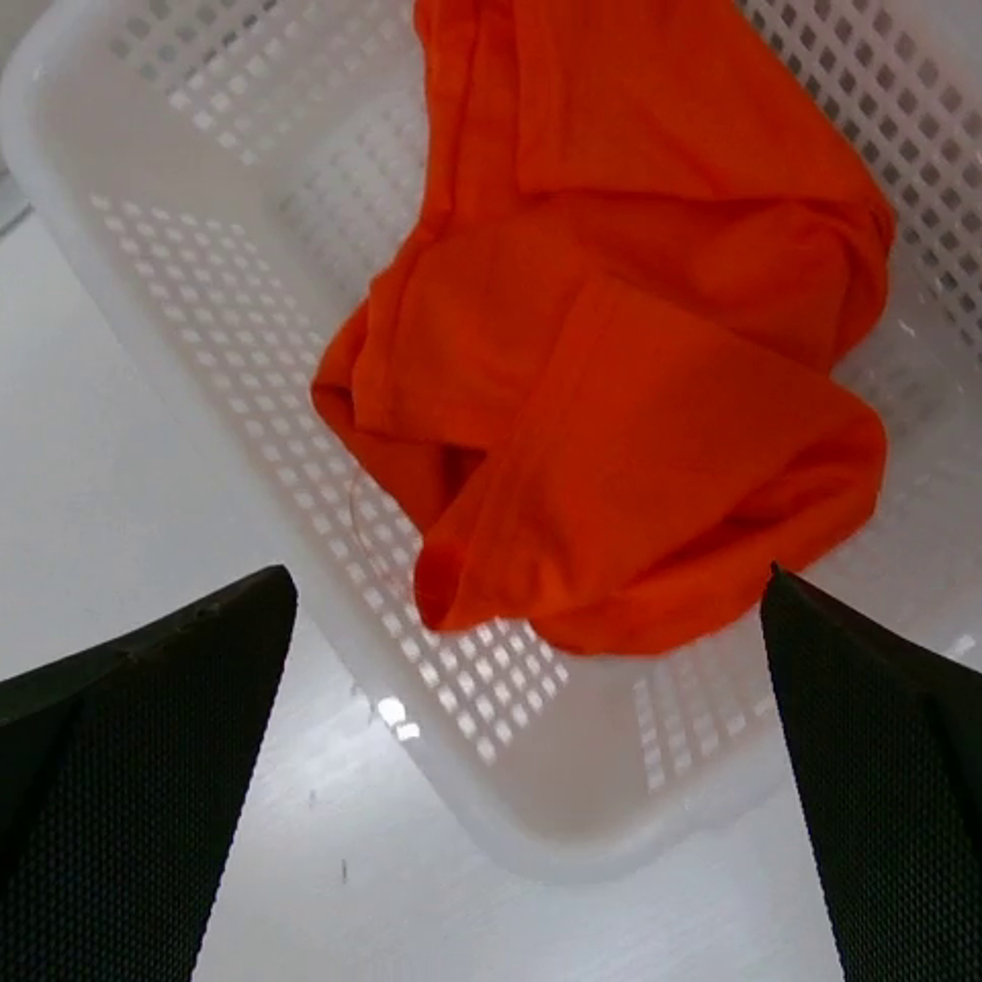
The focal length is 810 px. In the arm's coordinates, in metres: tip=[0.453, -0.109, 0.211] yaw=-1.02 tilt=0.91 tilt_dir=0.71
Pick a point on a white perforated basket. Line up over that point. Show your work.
White perforated basket: at (191, 269)
Spot straight below the gripper: (622, 547)
Gap right in the picture ≈ -0.158 m
Gap up in the picture ≈ 0.103 m
Picture right, in the arm's axes = (cos(yaw), sin(yaw)) = (cos(-1.02), sin(-1.02)) = (0.523, -0.852)
Picture up, in the arm's axes = (-sin(yaw), cos(yaw)) = (0.852, 0.523)
Move = gap right × picture right + gap up × picture up = -0.158 × (0.523, -0.852) + 0.103 × (0.852, 0.523) = (0.005, 0.188) m
Target = tip + move = (0.453, -0.109) + (0.005, 0.188) = (0.458, 0.079) m
Length of the move = √(0.005² + 0.188²) = 0.188 m
Lined up already (within 0.02 m)? 0.188 ≥ 0.02, so no
